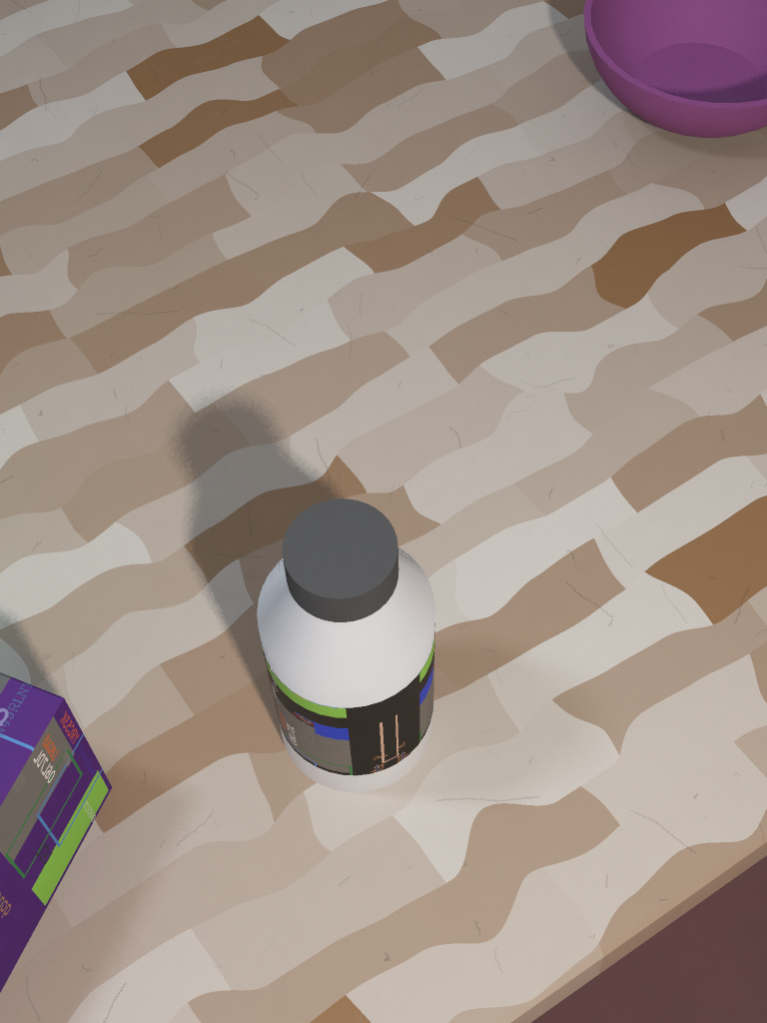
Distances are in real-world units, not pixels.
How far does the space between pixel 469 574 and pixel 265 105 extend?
0.254 metres

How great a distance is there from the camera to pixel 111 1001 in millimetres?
397

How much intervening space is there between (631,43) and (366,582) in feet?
1.188

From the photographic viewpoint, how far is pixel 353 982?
1.307ft

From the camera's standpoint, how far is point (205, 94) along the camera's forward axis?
0.604 meters

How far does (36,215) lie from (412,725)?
0.961ft

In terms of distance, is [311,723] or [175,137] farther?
[175,137]

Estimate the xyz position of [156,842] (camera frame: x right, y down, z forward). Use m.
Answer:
(-0.071, 0.104, 0.422)

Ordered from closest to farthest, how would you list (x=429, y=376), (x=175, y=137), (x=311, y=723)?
(x=311, y=723)
(x=429, y=376)
(x=175, y=137)

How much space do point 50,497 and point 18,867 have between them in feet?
0.506

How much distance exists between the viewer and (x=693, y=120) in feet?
1.788

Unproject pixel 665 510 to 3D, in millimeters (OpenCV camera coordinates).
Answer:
(101, -1, 483)

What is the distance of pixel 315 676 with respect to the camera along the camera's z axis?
0.363 m

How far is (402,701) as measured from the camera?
383 mm

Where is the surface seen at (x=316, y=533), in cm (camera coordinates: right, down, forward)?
(-1.8, 0.6, 35.1)

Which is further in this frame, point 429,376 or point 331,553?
point 429,376

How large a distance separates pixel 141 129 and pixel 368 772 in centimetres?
32.1

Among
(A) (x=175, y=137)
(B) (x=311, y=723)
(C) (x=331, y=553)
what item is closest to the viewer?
(C) (x=331, y=553)

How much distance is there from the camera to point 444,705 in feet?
1.458

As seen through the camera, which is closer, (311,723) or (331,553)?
(331,553)

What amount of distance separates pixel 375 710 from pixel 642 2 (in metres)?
0.378

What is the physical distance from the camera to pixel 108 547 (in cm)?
47.9

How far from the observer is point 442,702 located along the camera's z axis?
1.460 feet
